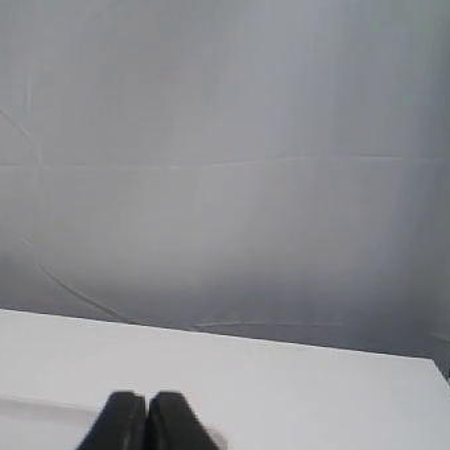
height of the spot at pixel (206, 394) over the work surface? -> It's 0.0cm up.
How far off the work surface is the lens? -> The camera is at 29.7cm.
